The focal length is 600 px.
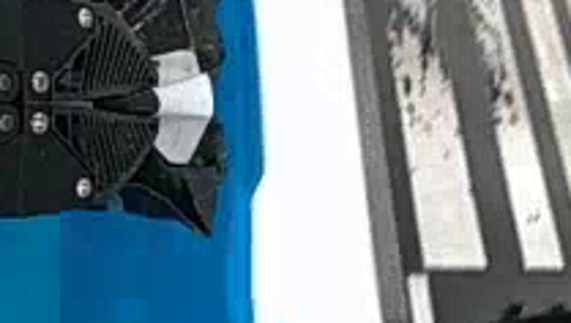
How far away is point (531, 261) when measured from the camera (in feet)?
7.780

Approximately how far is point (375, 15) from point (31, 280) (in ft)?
6.253

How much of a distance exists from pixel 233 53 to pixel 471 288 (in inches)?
73.37

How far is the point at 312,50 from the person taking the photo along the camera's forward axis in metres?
0.471

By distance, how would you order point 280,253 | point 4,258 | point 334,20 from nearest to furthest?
point 4,258, point 280,253, point 334,20

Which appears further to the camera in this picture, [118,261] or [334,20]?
[334,20]

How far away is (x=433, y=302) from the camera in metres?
1.816

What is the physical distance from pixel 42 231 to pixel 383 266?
1.487 m

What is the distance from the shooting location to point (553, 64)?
10.833 feet

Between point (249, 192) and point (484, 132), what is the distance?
228.3 cm

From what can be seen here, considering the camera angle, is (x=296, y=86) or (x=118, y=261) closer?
(x=118, y=261)

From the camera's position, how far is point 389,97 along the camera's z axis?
1955 millimetres

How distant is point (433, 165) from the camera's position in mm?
2037

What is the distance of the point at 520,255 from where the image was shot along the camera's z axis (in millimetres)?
2322

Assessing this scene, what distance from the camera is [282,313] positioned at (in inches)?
14.88

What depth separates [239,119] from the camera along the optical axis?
0.980 feet

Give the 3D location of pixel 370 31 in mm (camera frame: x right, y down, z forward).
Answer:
(291, -445, 1984)

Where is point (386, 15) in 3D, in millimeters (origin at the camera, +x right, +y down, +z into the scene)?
(369, -533, 2098)

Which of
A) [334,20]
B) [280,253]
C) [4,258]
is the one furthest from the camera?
[334,20]

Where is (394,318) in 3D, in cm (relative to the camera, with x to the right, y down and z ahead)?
(30.5, 43.0, 166.4)

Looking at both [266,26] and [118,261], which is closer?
[118,261]

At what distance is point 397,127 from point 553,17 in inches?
88.63

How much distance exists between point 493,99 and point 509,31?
621 mm
